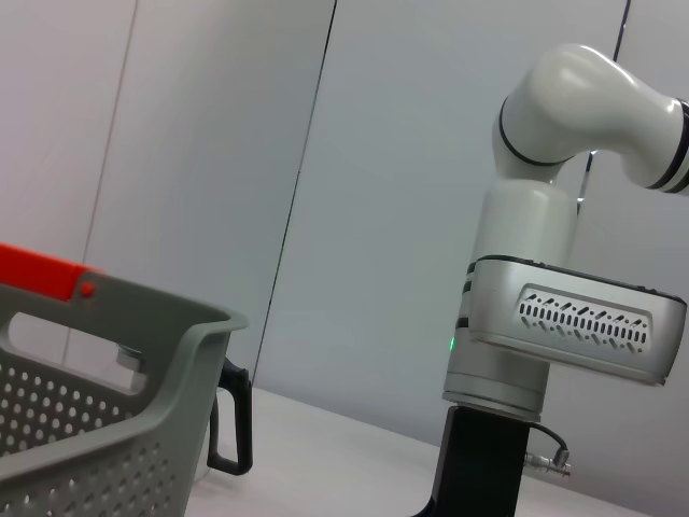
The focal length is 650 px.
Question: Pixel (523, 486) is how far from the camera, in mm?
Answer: 771 millimeters.

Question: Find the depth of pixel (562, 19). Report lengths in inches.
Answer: 34.8 inches.

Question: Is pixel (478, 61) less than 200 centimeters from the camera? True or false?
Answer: True.

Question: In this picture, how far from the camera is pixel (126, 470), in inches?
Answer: 10.4 inches.

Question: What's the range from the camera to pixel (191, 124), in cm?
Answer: 70.8 centimeters.

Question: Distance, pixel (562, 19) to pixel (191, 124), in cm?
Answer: 52.1 centimeters.

